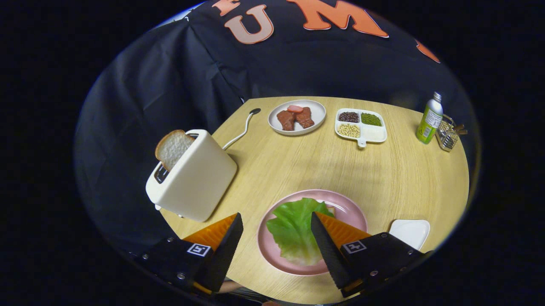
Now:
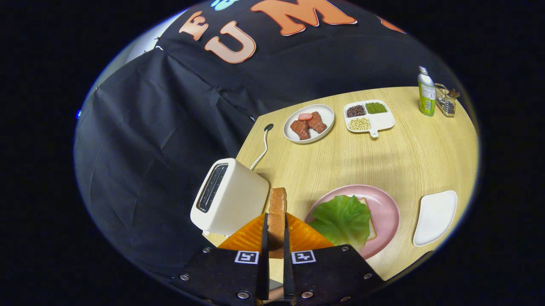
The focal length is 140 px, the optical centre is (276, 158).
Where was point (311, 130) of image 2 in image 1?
[297, 123]
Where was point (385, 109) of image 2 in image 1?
[380, 123]
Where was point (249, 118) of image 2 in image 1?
[239, 98]
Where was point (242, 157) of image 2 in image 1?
[219, 134]
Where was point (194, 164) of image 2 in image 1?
hidden
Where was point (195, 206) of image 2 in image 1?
[153, 175]
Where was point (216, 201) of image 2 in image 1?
[172, 173]
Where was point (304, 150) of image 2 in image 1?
[283, 142]
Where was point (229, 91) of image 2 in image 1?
[229, 68]
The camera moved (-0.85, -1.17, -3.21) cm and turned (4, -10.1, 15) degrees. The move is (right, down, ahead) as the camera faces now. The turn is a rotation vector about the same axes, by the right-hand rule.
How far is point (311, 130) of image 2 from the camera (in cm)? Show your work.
Same point in image 1: (297, 123)
Lens distortion: too large to triangulate
Depth by eye: about 48.4 cm
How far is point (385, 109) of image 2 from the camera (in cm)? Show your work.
Same point in image 1: (380, 123)
Lens distortion: too large to triangulate
Depth by eye: about 32.3 cm
